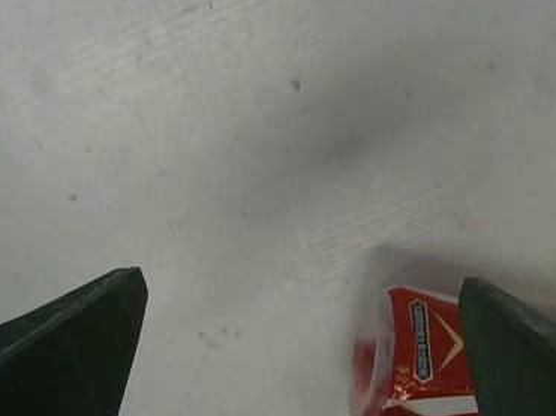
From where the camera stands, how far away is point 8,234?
0.989ft

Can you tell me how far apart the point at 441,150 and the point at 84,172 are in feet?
0.573

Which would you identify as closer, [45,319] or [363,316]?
[45,319]

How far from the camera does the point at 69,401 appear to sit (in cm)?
11.1

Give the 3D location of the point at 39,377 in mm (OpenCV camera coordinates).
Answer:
(-40, 28, 100)

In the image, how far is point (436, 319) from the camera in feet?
0.843

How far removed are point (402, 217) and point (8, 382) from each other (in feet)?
0.757

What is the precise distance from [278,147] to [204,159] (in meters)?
0.036

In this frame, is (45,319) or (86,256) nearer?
(45,319)

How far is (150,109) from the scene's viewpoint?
0.285 metres

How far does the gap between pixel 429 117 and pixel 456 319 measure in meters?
0.098

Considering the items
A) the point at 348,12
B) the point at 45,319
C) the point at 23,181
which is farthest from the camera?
the point at 23,181

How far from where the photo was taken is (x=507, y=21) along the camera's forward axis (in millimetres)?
272

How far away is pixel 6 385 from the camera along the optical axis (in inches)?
3.57

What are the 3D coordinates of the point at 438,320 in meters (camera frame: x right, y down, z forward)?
(0.071, 0.050, 0.256)

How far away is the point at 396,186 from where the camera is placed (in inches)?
11.50

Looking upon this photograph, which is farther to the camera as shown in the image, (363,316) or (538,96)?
(363,316)

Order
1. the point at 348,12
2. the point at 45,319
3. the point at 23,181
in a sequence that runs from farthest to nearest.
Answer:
the point at 23,181 > the point at 348,12 > the point at 45,319

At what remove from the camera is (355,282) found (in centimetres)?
30.5

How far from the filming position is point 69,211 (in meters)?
0.298

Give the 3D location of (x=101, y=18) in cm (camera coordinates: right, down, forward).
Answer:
(-8.0, -8.6, 27.6)

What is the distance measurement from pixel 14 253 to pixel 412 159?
205 millimetres

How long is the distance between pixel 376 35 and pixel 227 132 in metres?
0.084
